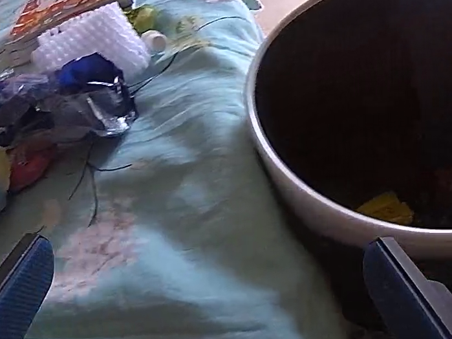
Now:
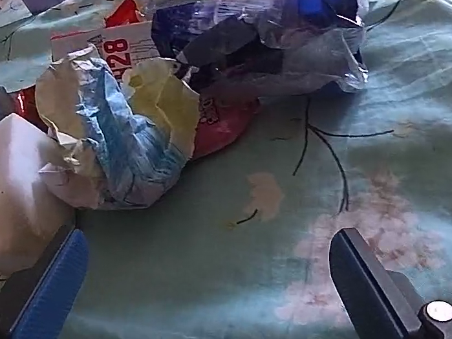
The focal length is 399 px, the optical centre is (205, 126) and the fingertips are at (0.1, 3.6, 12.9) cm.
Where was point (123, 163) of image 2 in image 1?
out of view
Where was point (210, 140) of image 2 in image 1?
[23, 177]
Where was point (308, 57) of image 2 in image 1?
[66, 116]
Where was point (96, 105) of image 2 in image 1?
out of view
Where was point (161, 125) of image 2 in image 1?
out of view
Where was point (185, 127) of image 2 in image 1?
[0, 169]
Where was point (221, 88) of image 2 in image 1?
[23, 141]
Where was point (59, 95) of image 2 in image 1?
out of view
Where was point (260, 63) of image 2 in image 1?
[40, 122]
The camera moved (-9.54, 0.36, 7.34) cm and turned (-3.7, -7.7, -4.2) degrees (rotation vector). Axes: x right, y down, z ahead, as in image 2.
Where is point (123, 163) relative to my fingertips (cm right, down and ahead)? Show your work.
Match in image 1: out of view, so can't triangulate
Depth by eye ≈ 16.3 cm
Right of the camera = (x - centre x) · depth / focal length = (123 - 205) · 16.3 / 399 = -3.3 cm
Down from the camera = (y - centre y) · depth / focal length = (163 - 126) · 16.3 / 399 = 1.5 cm
Offset = (right, down, depth) - fingertips = (-3.3, 1.5, 16.3) - (0.1, 3.6, 12.9) = (-3.4, -2.1, 3.4) cm
Would closing now pinch that exact spot? no
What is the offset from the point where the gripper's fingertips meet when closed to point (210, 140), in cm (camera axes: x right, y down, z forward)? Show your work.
Match in image 1: (23, 177)
Lens distortion: too large to triangulate
Depth by eye ≈ 19.8 cm
Right of the camera = (x - centre x) · depth / focal length = (210 - 205) · 19.8 / 399 = 0.2 cm
Down from the camera = (y - centre y) · depth / focal length = (140 - 126) · 19.8 / 399 = 0.7 cm
Offset = (right, down, depth) - fingertips = (0.2, 0.7, 19.8) - (0.1, 3.6, 12.9) = (0.1, -2.9, 6.9) cm
Would closing now pinch that exact spot? no
